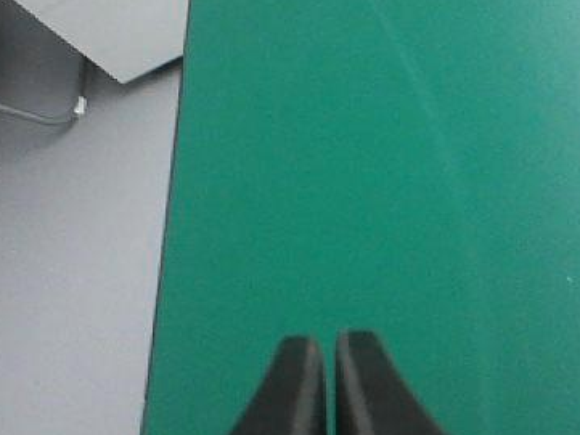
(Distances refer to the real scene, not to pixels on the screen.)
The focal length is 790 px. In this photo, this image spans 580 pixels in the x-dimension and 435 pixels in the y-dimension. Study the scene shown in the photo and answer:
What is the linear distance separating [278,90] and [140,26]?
1.305m

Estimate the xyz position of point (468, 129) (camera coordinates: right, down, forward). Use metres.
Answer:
(0.094, -0.047, 0.415)

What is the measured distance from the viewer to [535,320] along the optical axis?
0.356 metres

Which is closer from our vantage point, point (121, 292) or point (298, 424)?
point (298, 424)

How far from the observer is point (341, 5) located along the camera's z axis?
19.75 inches

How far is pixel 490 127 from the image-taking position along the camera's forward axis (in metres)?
0.409

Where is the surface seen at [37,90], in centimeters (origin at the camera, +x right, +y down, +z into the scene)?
(-66.5, -33.7, 211.8)

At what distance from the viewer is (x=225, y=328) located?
442 millimetres

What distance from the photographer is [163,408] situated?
44.3 centimetres

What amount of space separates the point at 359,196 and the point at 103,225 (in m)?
1.412

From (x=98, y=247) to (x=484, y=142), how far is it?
144.1 cm

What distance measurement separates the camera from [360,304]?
405 mm

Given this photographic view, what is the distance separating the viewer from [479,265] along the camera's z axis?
0.381m

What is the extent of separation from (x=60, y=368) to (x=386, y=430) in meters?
1.662

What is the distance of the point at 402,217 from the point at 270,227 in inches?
3.22

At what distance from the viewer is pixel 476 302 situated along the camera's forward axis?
0.374 m

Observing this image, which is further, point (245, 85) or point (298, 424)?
point (245, 85)

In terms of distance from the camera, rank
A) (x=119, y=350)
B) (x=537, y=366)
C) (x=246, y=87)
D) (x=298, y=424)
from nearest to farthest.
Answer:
(x=298, y=424), (x=537, y=366), (x=246, y=87), (x=119, y=350)

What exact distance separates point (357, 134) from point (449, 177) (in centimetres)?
6.7

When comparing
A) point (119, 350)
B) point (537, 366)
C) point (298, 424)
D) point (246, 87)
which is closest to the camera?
point (298, 424)

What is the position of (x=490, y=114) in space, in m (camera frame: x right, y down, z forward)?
(0.105, -0.054, 0.412)

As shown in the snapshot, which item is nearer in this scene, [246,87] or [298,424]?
[298,424]

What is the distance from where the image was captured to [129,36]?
1740 mm
